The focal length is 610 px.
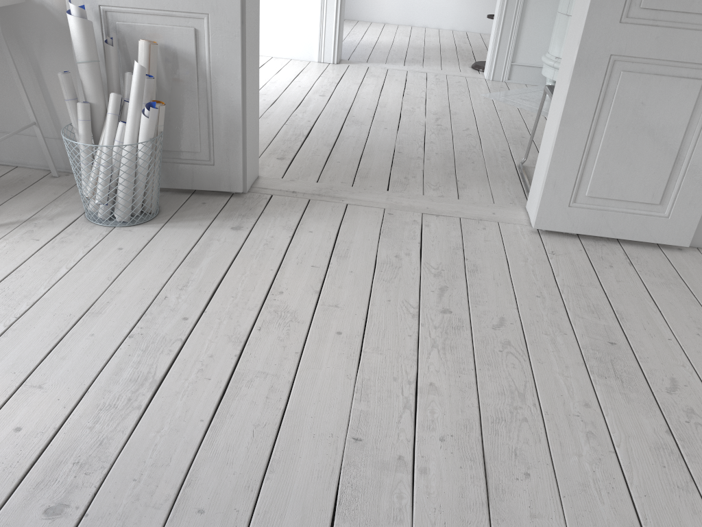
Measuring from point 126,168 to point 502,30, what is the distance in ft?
12.7

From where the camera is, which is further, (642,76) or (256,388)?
(642,76)

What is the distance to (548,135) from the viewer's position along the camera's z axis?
264 centimetres

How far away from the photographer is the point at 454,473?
4.78ft

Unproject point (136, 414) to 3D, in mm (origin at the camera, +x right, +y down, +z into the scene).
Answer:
(-547, 389, 1549)

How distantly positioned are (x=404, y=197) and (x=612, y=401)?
4.72 ft

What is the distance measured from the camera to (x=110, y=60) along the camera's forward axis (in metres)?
2.39

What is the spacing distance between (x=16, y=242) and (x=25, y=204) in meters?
0.35

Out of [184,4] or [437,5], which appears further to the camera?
[437,5]

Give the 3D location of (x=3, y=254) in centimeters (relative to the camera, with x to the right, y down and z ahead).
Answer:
(-124, -3, 217)

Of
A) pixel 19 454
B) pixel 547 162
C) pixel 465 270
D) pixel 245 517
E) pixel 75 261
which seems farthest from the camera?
pixel 547 162

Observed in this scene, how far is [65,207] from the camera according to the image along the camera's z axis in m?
2.54

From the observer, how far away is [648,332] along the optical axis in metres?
2.06

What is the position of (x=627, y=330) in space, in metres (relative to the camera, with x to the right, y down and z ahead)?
(0.94, 0.23, 2.07)

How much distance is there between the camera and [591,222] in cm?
262

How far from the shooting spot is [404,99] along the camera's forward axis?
453cm

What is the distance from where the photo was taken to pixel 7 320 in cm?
184

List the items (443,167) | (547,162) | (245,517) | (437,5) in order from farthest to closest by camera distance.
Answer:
(437,5) → (443,167) → (547,162) → (245,517)

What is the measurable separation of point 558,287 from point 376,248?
0.71 metres

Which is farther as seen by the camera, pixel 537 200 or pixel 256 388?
pixel 537 200

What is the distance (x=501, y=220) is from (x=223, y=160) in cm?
128

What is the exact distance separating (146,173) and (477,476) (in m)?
1.67

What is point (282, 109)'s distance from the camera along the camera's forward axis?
4.05 metres
